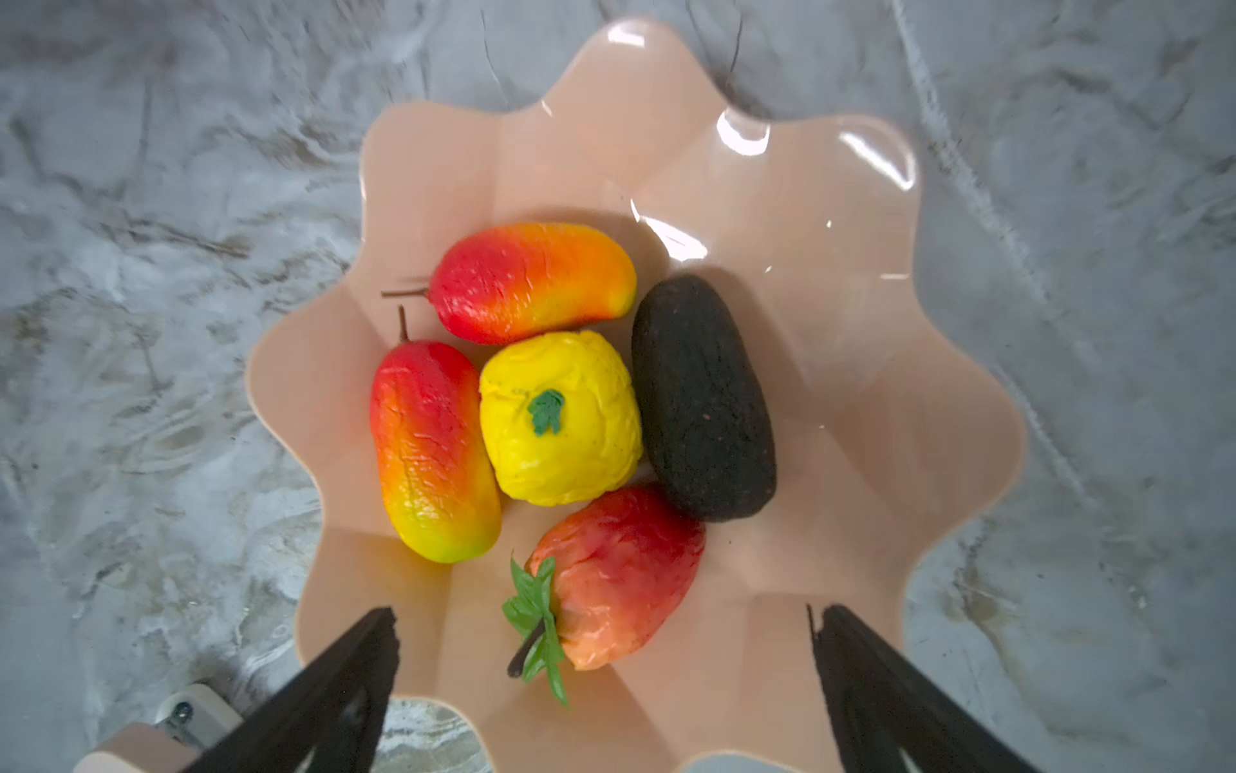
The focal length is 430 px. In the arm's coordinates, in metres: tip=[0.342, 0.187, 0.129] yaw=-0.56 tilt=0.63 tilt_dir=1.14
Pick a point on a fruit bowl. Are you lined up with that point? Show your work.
Fruit bowl: at (870, 469)
Going straight down, the gripper lands at: (626, 572)
Error right in the picture ≈ 0.089 m
Error up in the picture ≈ 0.032 m
Picture right, in the arm's axes = (cos(yaw), sin(yaw)) = (cos(-0.56), sin(-0.56)) = (0.847, -0.531)
Picture up, in the arm's axes = (-sin(yaw), cos(yaw)) = (0.531, 0.847)
Move = error right × picture right + error up × picture up = 0.089 × (0.847, -0.531) + 0.032 × (0.531, 0.847) = (0.092, -0.020) m
Target = tip + move = (0.342, 0.187) + (0.092, -0.020) = (0.434, 0.167) m
Length of the move = √(0.092² + (-0.020)²) = 0.094 m
Lined up (within 0.02 m)? 0.094 ≥ 0.02, so no
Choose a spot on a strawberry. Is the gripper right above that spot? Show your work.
Strawberry: at (618, 574)
Going straight down, the gripper lands at: (626, 572)
Error right in the picture ≈ -0.003 m
Error up in the picture ≈ -0.001 m
Picture right, in the arm's axes = (cos(yaw), sin(yaw)) = (cos(-0.56), sin(-0.56)) = (0.847, -0.531)
Picture up, in the arm's axes = (-sin(yaw), cos(yaw)) = (0.531, 0.847)
Move = error right × picture right + error up × picture up = -0.003 × (0.847, -0.531) + (-0.001) × (0.531, 0.847) = (-0.003, 0.001) m
Target = tip + move = (0.342, 0.187) + (-0.003, 0.001) = (0.339, 0.188) m
Length of the move = √((-0.003)² + 0.001²) = 0.003 m
Lined up (within 0.02 m)? 0.003 < 0.02, so yes
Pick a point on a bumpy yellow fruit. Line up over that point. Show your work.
Bumpy yellow fruit: at (557, 419)
Going straight down, the gripper lands at: (626, 572)
Error right in the picture ≈ -0.023 m
Error up in the picture ≈ 0.047 m
Picture right, in the arm's axes = (cos(yaw), sin(yaw)) = (cos(-0.56), sin(-0.56)) = (0.847, -0.531)
Picture up, in the arm's axes = (-sin(yaw), cos(yaw)) = (0.531, 0.847)
Move = error right × picture right + error up × picture up = -0.023 × (0.847, -0.531) + 0.047 × (0.531, 0.847) = (0.005, 0.052) m
Target = tip + move = (0.342, 0.187) + (0.005, 0.052) = (0.347, 0.239) m
Length of the move = √(0.005² + 0.052²) = 0.052 m
Lined up before the move (within 0.02 m)? 0.052 ≥ 0.02, so no
